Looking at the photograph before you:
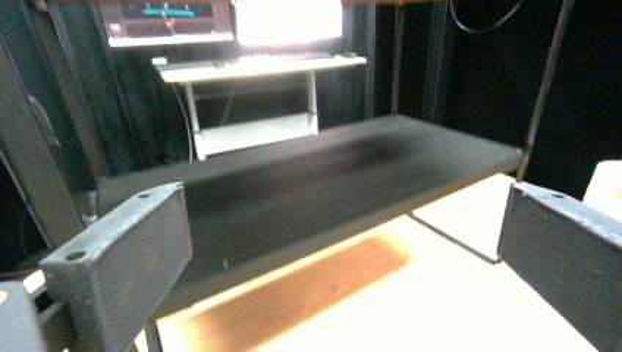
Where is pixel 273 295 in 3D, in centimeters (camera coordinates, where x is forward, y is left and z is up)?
(35.8, 4.2, -13.4)

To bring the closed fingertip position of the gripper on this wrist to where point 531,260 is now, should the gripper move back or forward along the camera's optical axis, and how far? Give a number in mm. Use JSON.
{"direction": "back", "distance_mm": 31}

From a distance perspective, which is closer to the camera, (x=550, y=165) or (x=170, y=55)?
(x=550, y=165)

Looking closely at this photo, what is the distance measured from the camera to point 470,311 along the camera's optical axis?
325mm

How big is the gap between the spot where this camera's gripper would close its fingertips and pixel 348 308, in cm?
25.9

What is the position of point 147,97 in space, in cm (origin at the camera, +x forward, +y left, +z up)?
(177.3, 91.6, 44.2)

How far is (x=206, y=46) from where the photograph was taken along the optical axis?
5.492ft

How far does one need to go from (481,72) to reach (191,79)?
1171mm

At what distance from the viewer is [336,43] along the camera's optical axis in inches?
81.95

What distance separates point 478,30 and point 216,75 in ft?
3.503

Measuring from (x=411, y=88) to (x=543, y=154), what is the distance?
0.657 m

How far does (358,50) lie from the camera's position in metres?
2.169

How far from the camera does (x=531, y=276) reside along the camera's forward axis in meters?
0.083

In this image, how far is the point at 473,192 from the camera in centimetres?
54.7

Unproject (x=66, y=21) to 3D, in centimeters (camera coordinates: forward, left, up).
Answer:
(151.0, 116.7, 74.2)

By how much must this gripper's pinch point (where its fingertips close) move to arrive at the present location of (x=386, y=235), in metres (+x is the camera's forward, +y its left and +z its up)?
(0.335, -0.096, -0.075)

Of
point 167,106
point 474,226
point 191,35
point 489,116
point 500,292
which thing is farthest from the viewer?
point 167,106

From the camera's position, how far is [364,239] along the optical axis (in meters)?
0.441

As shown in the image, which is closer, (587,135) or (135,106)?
(587,135)

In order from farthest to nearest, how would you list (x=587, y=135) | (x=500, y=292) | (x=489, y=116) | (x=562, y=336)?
(x=489, y=116)
(x=587, y=135)
(x=500, y=292)
(x=562, y=336)

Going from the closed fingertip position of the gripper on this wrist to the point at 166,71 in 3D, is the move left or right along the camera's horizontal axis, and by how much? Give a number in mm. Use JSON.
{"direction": "left", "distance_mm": 605}

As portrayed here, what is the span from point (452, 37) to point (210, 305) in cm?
143.8

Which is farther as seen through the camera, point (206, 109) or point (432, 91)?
point (206, 109)

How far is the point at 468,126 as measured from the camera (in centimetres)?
137.7

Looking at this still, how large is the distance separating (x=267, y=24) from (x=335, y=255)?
158.1 cm

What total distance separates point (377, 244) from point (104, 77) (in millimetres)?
1803

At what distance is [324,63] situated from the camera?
1.478 metres
